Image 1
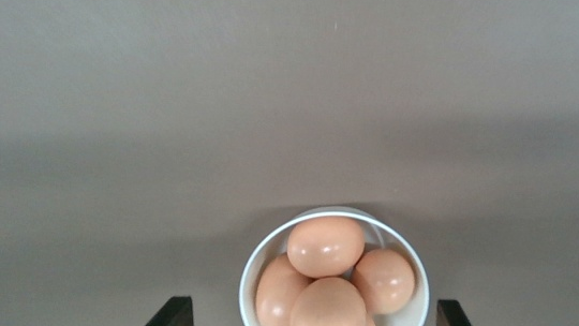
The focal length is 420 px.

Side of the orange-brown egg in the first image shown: right.
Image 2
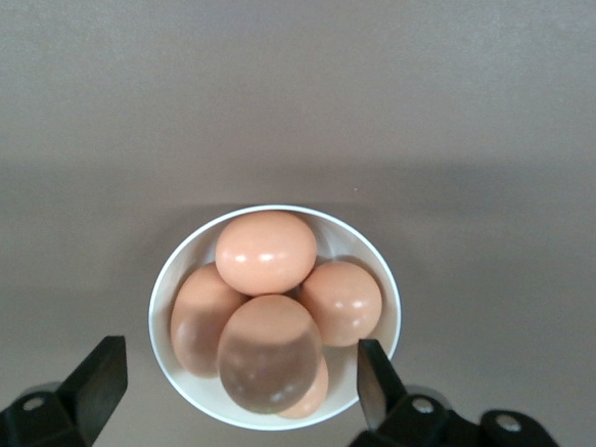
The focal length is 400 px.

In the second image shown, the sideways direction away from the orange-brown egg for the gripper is right.
